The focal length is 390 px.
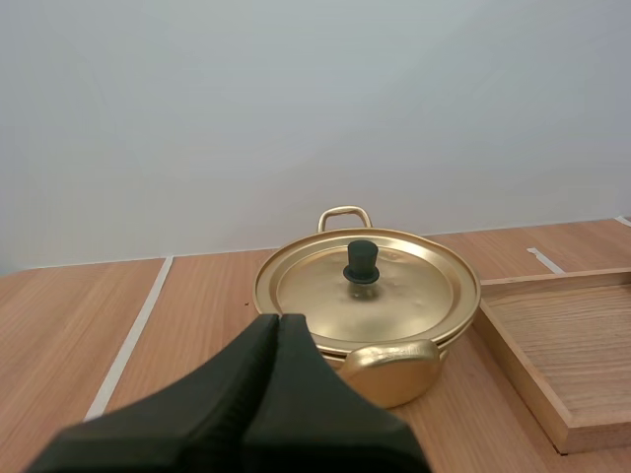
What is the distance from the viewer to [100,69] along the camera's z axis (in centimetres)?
38.8

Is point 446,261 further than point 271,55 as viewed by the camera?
No

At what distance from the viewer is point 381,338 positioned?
23.9 centimetres

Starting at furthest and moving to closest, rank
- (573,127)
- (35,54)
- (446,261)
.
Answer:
(573,127), (35,54), (446,261)

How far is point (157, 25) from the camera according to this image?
376mm

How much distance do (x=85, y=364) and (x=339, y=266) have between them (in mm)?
238

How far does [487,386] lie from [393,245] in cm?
13.4

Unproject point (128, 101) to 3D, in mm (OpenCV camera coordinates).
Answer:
(-203, -137, 404)

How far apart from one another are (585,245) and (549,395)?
295 millimetres

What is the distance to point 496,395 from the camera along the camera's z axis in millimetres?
280

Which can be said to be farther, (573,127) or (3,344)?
(573,127)

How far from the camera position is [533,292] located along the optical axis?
37.3cm

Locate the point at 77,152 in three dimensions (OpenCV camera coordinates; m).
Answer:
(-0.268, -0.087, 0.421)

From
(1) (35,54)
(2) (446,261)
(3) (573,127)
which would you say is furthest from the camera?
(3) (573,127)

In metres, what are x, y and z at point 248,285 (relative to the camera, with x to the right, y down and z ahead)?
(-0.080, 0.061, 0.432)

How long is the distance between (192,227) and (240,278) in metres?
0.093

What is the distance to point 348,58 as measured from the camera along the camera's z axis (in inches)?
16.09

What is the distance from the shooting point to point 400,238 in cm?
35.1

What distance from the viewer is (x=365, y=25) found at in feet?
1.299

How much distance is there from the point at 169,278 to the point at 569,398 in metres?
0.403

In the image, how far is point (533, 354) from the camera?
0.304 metres

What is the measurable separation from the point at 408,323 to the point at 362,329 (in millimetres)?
31

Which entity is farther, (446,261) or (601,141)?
(601,141)
